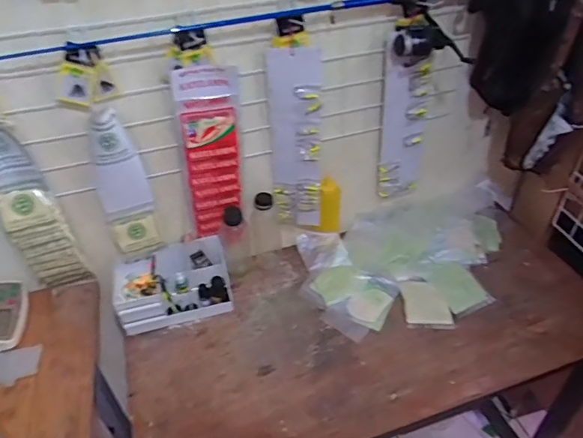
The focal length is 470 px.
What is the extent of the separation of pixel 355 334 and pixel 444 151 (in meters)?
0.490

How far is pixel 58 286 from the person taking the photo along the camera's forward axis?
0.983 m

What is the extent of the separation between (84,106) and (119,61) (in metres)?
0.095

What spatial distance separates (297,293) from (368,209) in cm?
27.7

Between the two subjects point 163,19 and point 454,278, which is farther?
point 454,278

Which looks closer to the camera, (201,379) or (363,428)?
(363,428)

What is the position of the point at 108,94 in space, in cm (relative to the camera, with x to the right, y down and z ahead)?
(-30.7, -20.8, 79.3)

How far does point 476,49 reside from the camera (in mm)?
1025

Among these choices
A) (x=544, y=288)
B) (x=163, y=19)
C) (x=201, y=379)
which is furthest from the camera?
(x=544, y=288)

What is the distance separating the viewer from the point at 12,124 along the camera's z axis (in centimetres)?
75.8

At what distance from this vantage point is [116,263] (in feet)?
3.334

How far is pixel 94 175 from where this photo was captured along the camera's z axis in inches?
33.98

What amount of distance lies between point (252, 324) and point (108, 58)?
1.898ft

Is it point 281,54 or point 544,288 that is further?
point 544,288

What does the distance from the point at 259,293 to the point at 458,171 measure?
57.7 cm

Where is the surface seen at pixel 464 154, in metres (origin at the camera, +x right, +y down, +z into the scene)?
(0.414, -0.154, 1.134)

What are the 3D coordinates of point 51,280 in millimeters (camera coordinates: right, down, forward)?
(-493, 127, 971)

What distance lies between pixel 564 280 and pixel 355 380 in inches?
20.23

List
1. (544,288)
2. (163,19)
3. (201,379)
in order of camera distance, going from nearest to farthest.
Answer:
(163,19), (201,379), (544,288)

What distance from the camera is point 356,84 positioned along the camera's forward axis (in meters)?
1.015

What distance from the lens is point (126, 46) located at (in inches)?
29.87

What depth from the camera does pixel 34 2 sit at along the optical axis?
2.233 feet

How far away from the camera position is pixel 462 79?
3.231 feet
